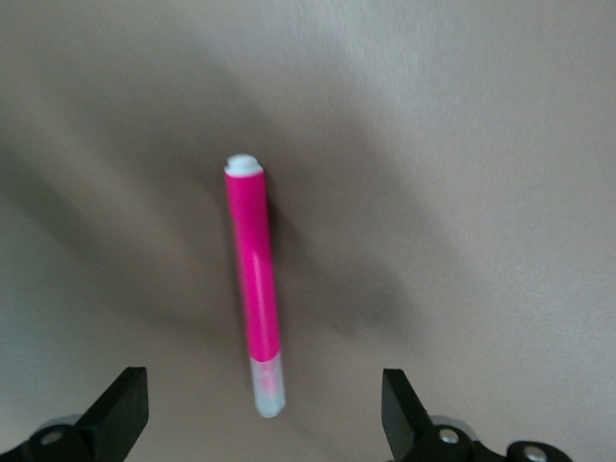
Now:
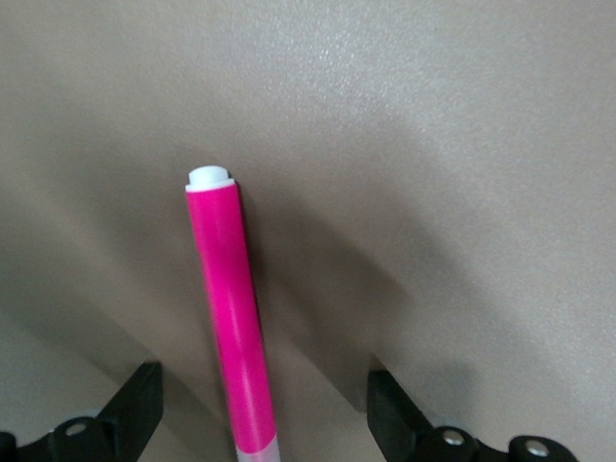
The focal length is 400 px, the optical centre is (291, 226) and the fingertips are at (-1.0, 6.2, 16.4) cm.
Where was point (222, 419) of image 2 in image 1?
[239, 332]
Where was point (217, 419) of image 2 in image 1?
[234, 332]
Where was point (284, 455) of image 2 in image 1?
[285, 369]
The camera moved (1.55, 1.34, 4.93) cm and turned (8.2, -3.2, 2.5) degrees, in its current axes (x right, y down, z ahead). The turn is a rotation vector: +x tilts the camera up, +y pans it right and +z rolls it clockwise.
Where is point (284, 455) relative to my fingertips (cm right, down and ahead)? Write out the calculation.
Match in image 1: (285, 369)
Lens distortion: small
Without the rotation = (285, 369) rotated by (-8.2, 3.2, -2.5) degrees = (316, 437)
Shift in x = 316 - 284 = 32 px
Pixels from centre = 316 - 291 = 25 px
Depth = (focal length × move right - pixels from centre × move ahead) / shift = (400 × 1.55 - 25 × 4.93) / 32 = (620 - 123.25) / 32 = 496.75 / 32 = 15.5 cm
Right of the camera = (x - centre x) × depth / focal length = (284 - 291) × 15.5 / 400 = -0.3 cm
Down from the camera = (y - centre y) × depth / focal length = (455 - 226) × 15.5 / 400 = 8.9 cm
Offset = (right, down, depth) - fingertips = (-0.3, 8.9, 15.5) - (-1.0, 6.2, 16.4) = (0.7, 2.7, -0.9) cm
If I closed now, would that point be between the fingertips? no
